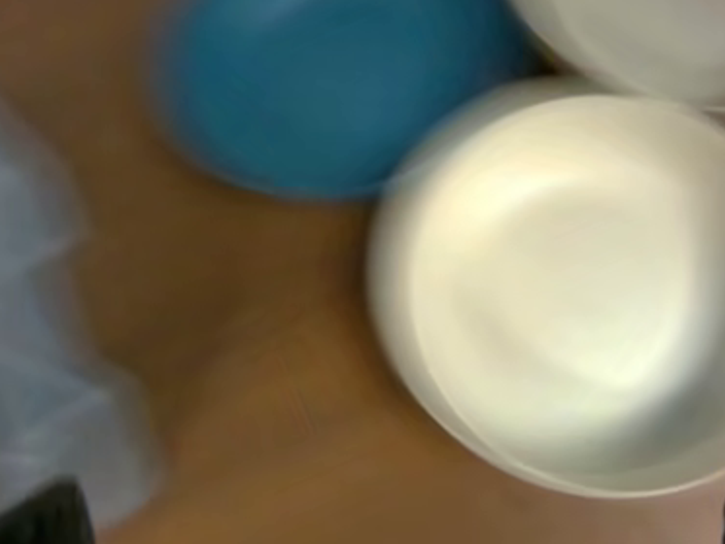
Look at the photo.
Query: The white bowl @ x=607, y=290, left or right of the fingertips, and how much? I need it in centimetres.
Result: Should be 11.7 centimetres to the right.
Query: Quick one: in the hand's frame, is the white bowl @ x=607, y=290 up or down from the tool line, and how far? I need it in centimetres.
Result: It's 7.6 centimetres down.
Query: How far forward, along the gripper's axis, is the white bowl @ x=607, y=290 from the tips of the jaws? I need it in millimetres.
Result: 245 millimetres.
